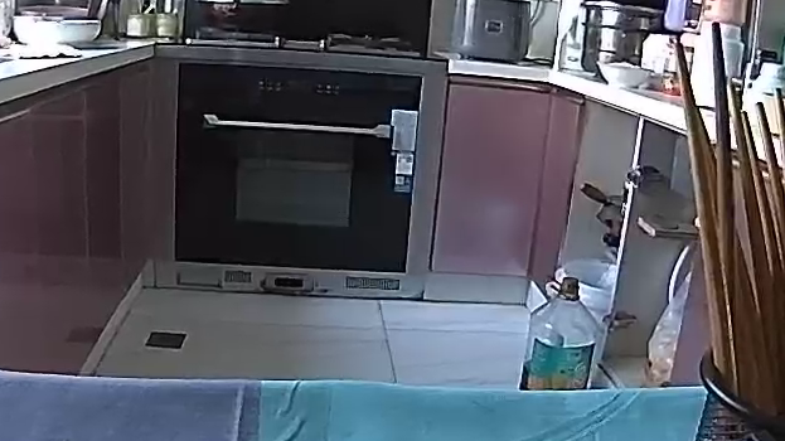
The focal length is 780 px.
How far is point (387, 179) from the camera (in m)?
2.402
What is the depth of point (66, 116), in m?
1.455
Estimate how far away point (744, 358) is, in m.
0.282
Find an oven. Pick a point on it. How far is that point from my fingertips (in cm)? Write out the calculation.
Where the fingertips would meet: pixel (403, 427), depth ~ 13.1 cm
Oven: pixel (305, 160), depth ~ 235.6 cm
Forward = object depth - fingertip depth = 235.6 - 13.1 = 222.5 cm
Right of the fingertips ~ -30.4 cm
Down from the fingertips ~ -23.0 cm
Straight-line distance = sqrt(forward**2 + right**2 + down**2) = sqrt(222.5**2 + (-30.4)**2 + (-23.0)**2) = 225.7 cm
